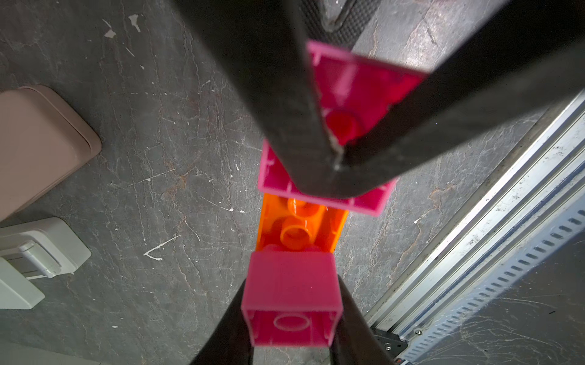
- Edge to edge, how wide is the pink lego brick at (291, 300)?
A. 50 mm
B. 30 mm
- B
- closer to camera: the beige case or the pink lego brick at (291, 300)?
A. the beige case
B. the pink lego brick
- B
